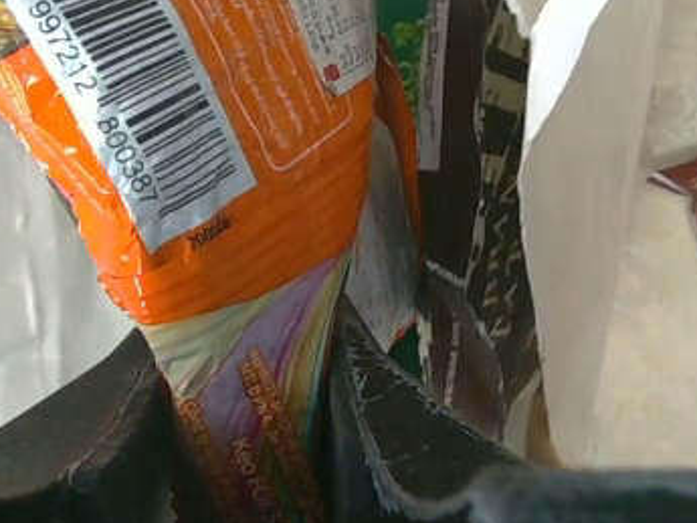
The surface at x=221, y=87 has a depth from the camera of 9.6 centimetres.
The surface at x=336, y=108 is at a depth of 11.0 centimetres.
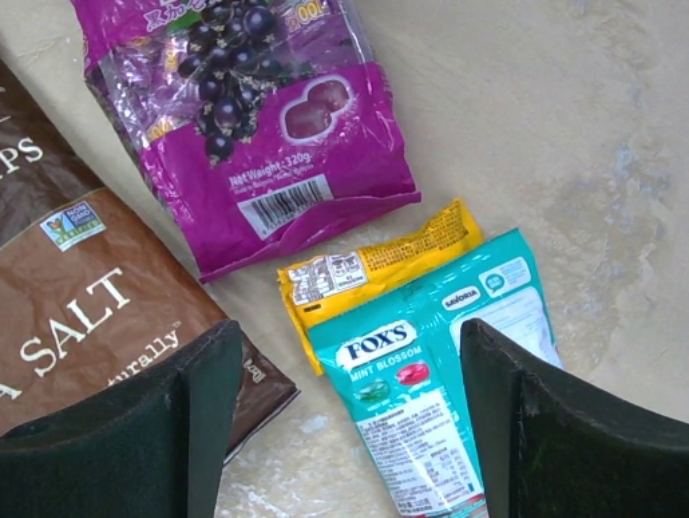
The surface at x=118, y=308 has a depth from the camera of 25.2 centimetres.
The surface at x=546, y=513 is at a depth of 8.3 centimetres.
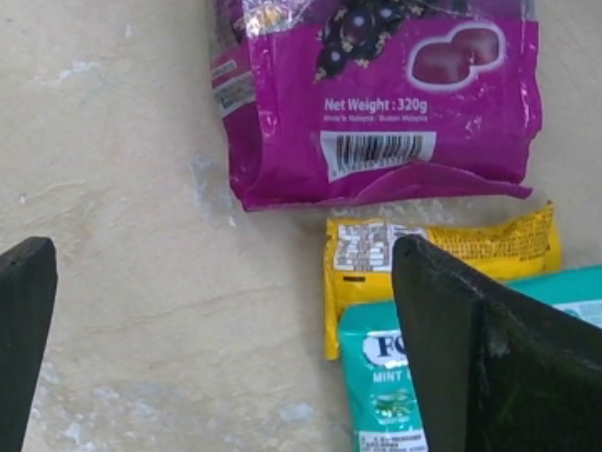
The surface at x=177, y=200 has a depth from the camera of 29.8 centimetres.
The surface at x=489, y=95 is at a depth of 27.2 centimetres.
